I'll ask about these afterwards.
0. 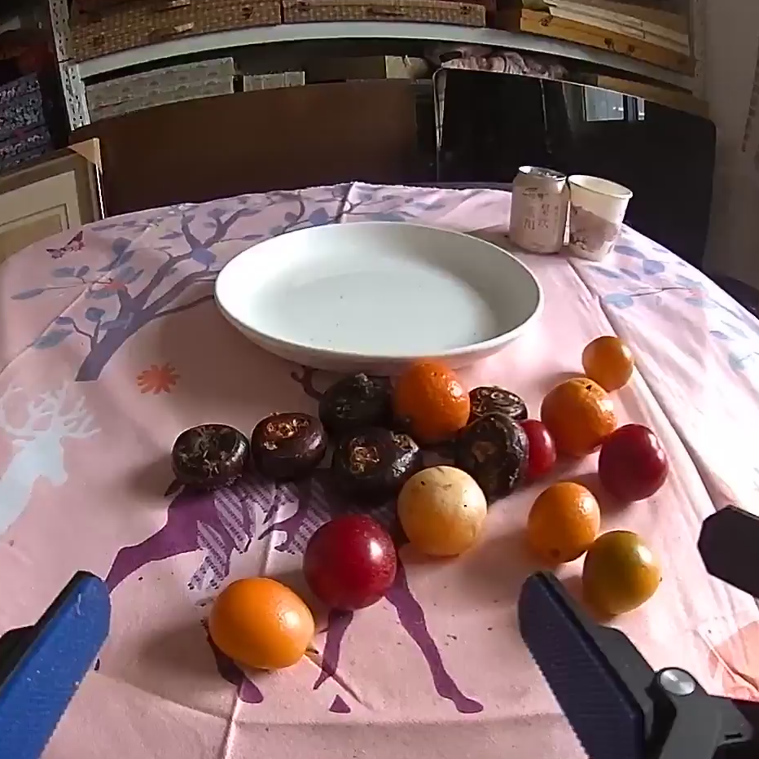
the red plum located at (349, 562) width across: 39 mm
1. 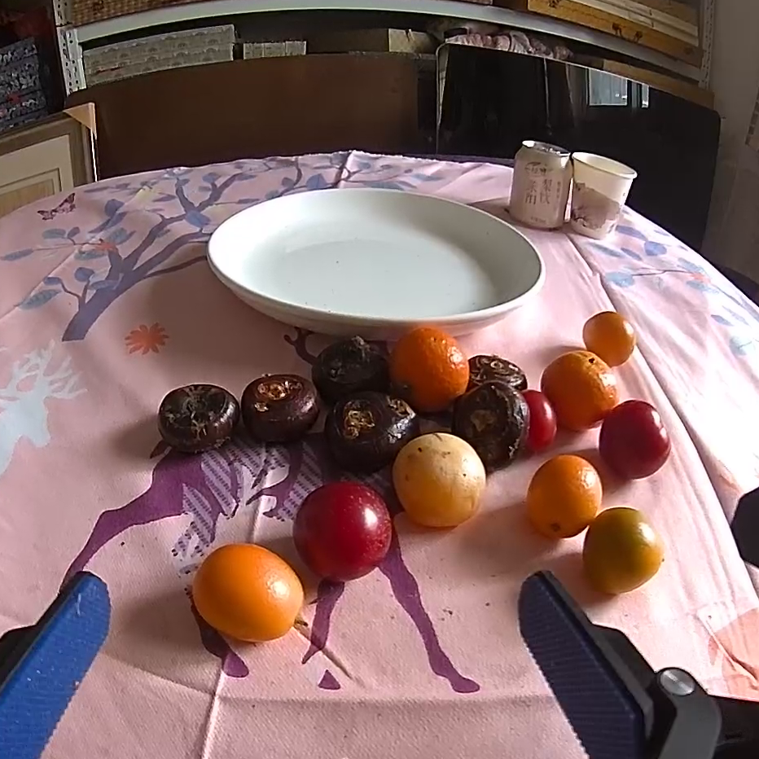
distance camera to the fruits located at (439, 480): 203 mm
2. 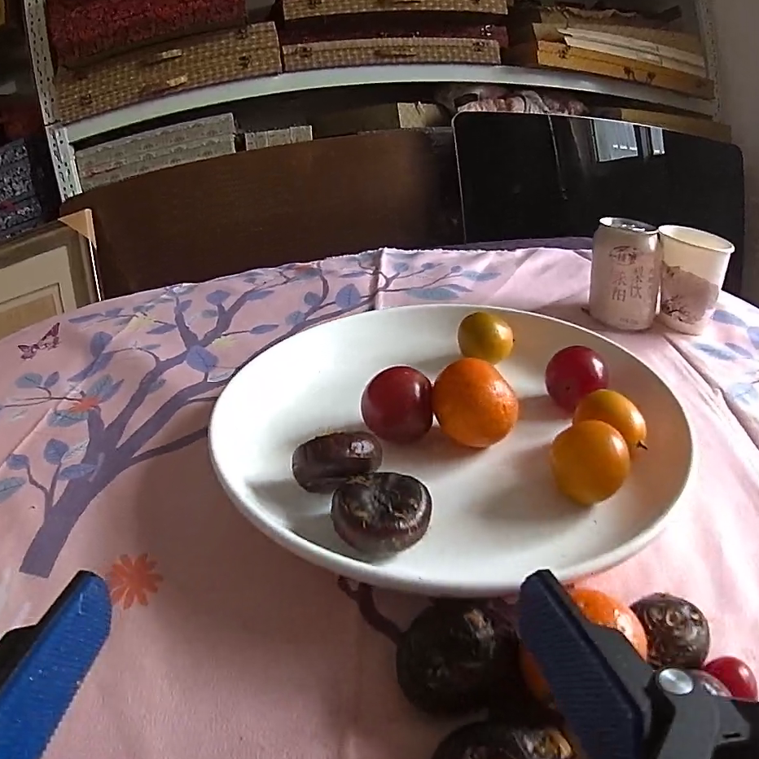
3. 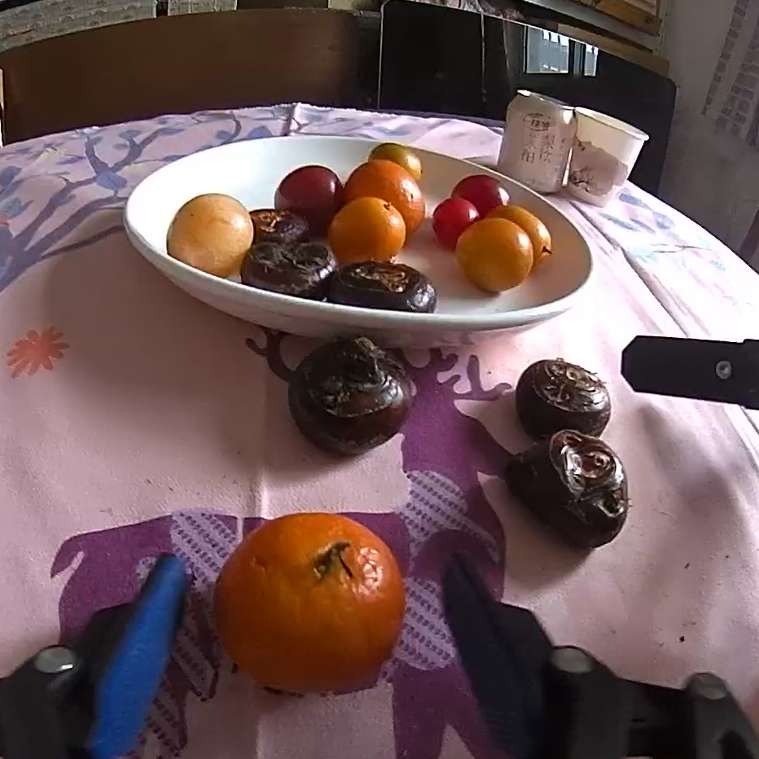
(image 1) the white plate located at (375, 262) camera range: 389 mm
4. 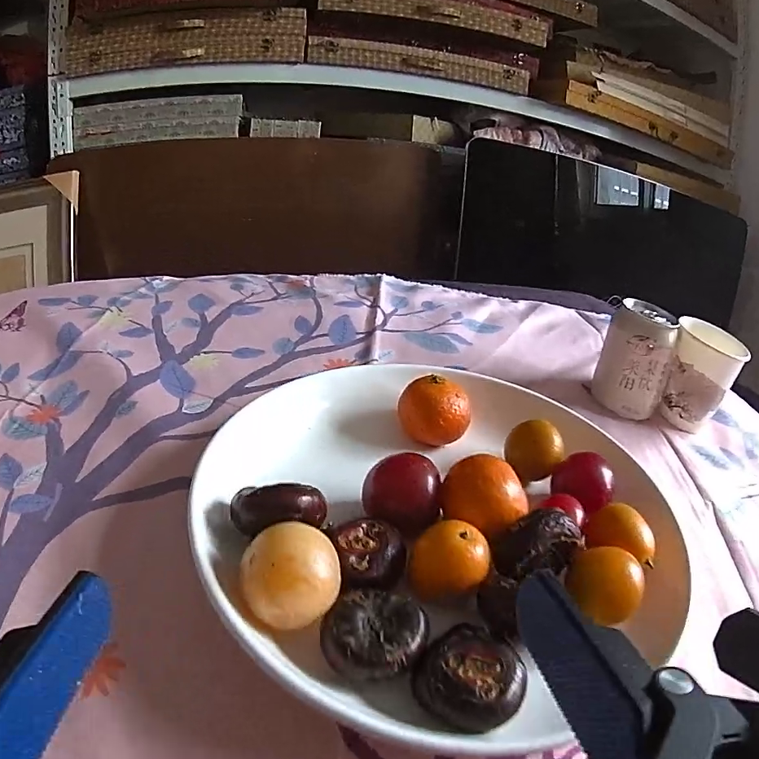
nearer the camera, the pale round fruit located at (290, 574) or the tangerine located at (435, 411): The pale round fruit
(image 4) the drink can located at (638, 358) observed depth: 332 mm
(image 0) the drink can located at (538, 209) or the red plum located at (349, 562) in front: The red plum
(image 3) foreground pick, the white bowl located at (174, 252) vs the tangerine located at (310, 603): The tangerine
